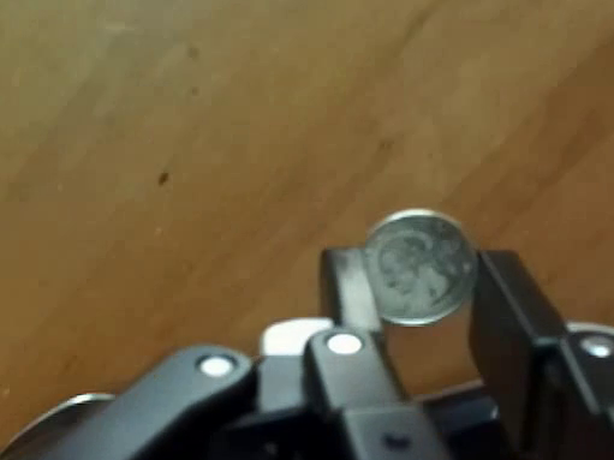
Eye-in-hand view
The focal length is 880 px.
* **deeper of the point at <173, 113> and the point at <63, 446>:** the point at <173, 113>
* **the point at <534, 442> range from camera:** 132 millimetres
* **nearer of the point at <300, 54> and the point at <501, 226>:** the point at <300, 54>
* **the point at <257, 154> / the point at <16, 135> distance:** 90 millimetres
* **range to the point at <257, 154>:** 335 millimetres
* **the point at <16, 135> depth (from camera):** 316 millimetres
